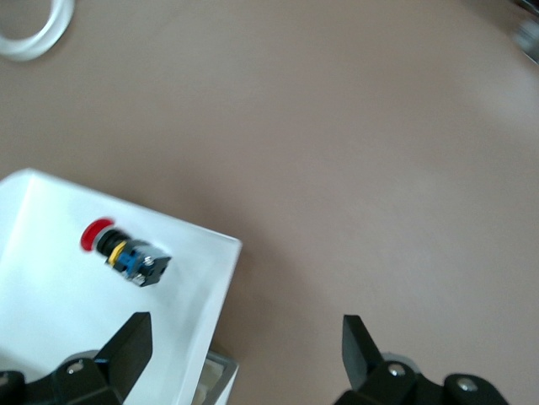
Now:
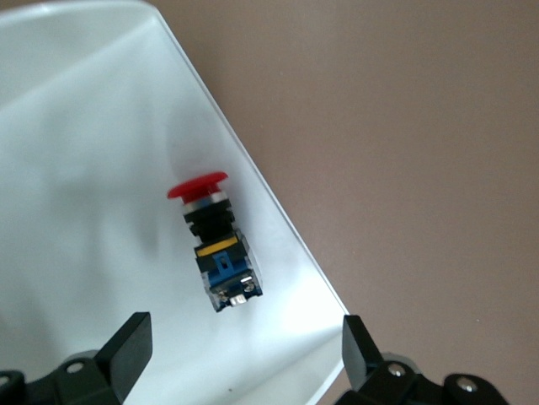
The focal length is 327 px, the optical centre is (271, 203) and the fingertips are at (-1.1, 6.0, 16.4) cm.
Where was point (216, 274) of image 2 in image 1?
[126, 268]
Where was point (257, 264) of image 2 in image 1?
[159, 250]
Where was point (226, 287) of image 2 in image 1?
[135, 271]
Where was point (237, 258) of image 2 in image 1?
[131, 252]
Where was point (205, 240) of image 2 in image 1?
[108, 255]
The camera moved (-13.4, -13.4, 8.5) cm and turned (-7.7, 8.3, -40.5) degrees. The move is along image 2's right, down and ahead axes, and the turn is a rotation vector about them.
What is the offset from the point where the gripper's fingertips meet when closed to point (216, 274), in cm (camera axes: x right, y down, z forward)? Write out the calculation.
In image 1: (126, 268)
Lens distortion: small
Without the rotation = (126, 268) rotated by (7.7, -8.3, 40.5) degrees = (75, 95)
Disparity in y = 95 - 274 = -179 px
Pixels from centre = 95 - 203 = -108 px
Depth = (focal length * move down - pixels from centre * move ahead) / disparity = (327 * (-13.4) - (-108) * 8.5) / (-179) = (-4381.8 - (-918)) / (-179) = -3463.8 / (-179) = 19.4 cm
Right of the camera = (x - centre x) * depth / focal length = (216 - 271) * 19.4 / 327 = -3.3 cm
Down from the camera = (y - centre y) * depth / focal length = (274 - 203) * 19.4 / 327 = 4.2 cm
Offset = (right, down, depth) - fingertips = (-3.3, 4.2, 19.4) - (-1.1, 6.0, 16.4) = (-2.2, -1.8, 3.0) cm
If I closed now, would that point be between the fingertips? no
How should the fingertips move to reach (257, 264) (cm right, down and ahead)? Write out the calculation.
In image 1: (159, 250)
Lens distortion: small
Without the rotation = (159, 250) rotated by (7.7, -8.3, 40.5) degrees = (117, 104)
Disparity in y = 104 - 264 = -160 px
Pixels from centre = 104 - 203 = -99 px
Depth = (focal length * move down - pixels from centre * move ahead) / disparity = (327 * (-13.4) - (-99) * 8.5) / (-160) = (-4381.8 - (-841.5)) / (-160) = -3540.3 / (-160) = 22.1 cm
Right of the camera = (x - centre x) * depth / focal length = (257 - 271) * 22.1 / 327 = -0.9 cm
Down from the camera = (y - centre y) * depth / focal length = (264 - 203) * 22.1 / 327 = 4.1 cm
Offset = (right, down, depth) - fingertips = (-0.9, 4.1, 22.1) - (-1.1, 6.0, 16.4) = (0.2, -1.9, 5.7) cm
If I closed now, would that point be between the fingertips? no
